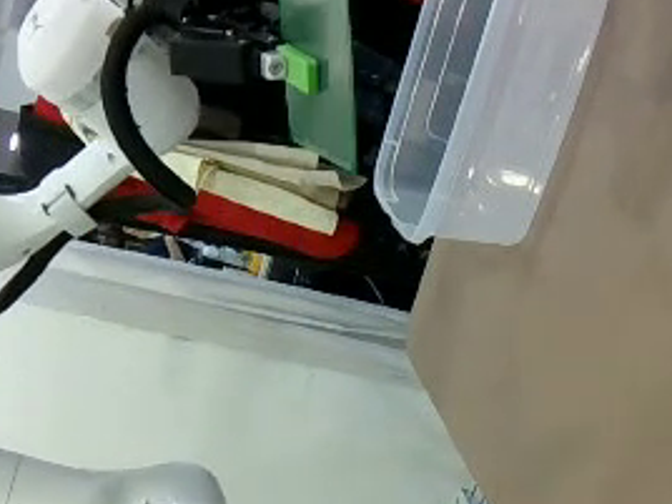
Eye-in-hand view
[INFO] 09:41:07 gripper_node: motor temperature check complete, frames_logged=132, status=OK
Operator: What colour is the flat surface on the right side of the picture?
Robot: Brown
Operator: I'm wondering how far the spot at pixel 274,317 is from the tub at 492,53. Round it.
Robot: 5 ft
Operator: How far into the scene is the tub at 492,53, counting from the camera? Round it.
Robot: 2 ft
Operator: Please report the distance between the lens and the spot at pixel 527,394. Round it.
Robot: 2 ft
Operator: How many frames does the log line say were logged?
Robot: 132 frames
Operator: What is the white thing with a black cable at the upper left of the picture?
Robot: A robot arm
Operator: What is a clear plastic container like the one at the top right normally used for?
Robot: Storing things
Operator: How far is the spot at pixel 274,317 from me, looking through this camera? Round it.
Robot: 7 ft
